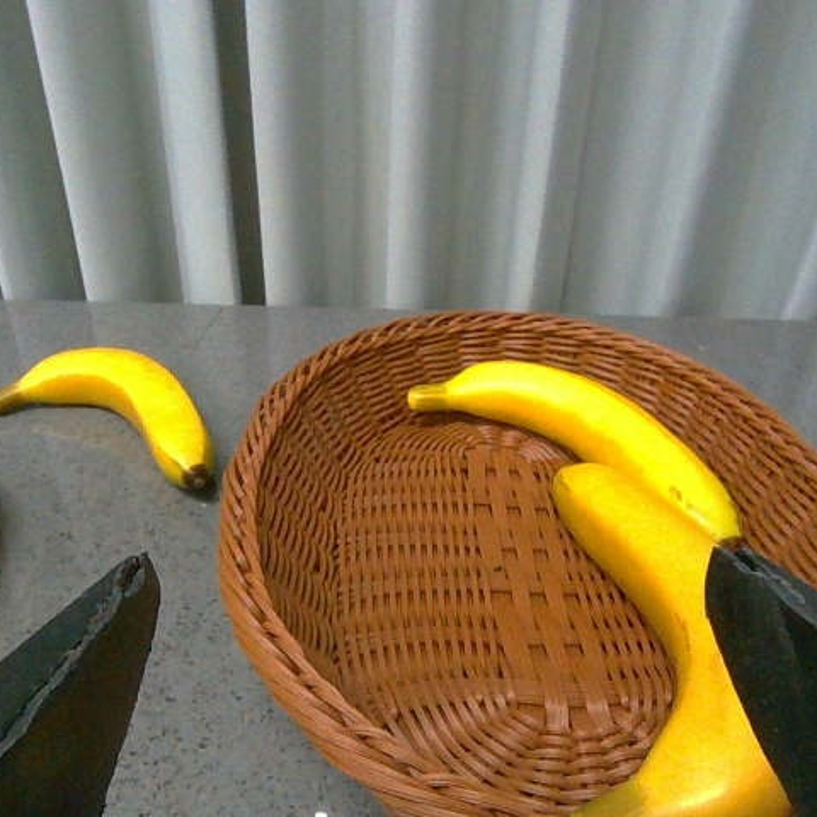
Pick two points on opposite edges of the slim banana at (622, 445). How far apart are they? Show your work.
True size ≈ 15.7 cm
Opposite edges: (457, 375), (724, 489)
Apparent size = √((724 - 457)² + (489 - 375)²) = 290 px
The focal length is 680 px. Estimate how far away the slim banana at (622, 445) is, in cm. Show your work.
Depth = focal length × true size / apparent size = 680 × 15.7 / 290 = 36.8 cm
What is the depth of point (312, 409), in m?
0.36
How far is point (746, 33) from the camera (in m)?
0.51
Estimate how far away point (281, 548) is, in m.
0.28
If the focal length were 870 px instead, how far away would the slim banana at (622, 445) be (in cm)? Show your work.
Depth = focal length × true size / apparent size = 870 × 15.7 / 290 = 47.1 cm
